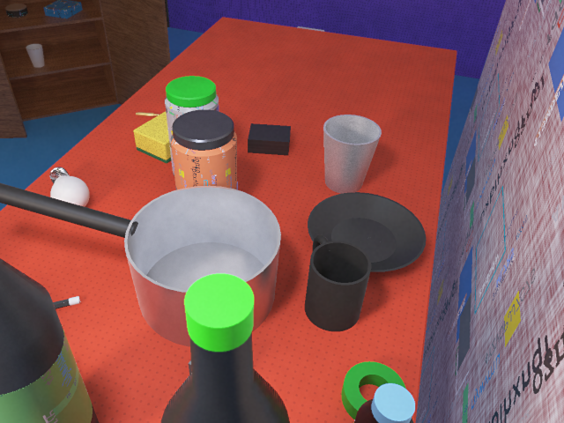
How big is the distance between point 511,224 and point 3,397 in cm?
54.8

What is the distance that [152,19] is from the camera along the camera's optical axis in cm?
190.8

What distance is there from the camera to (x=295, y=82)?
3.417ft

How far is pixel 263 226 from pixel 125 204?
9.33 inches

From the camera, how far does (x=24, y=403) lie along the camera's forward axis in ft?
1.140

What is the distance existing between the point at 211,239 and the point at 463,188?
2.078ft

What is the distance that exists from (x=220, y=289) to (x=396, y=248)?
1.599 ft

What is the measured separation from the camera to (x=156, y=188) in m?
0.753

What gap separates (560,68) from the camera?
0.561 metres

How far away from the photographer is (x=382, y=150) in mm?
862

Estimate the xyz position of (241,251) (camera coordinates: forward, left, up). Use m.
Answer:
(0.655, 0.053, -0.052)

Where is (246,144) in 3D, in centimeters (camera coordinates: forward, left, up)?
(85.5, 6.1, 11.4)

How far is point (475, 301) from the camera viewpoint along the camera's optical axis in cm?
69.8

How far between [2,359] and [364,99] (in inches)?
32.62

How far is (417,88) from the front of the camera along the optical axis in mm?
1043

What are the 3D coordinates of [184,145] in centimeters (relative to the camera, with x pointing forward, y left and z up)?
(59.8, 11.8, 7.9)

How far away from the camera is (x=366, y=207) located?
724 millimetres

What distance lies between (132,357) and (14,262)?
8.81 inches
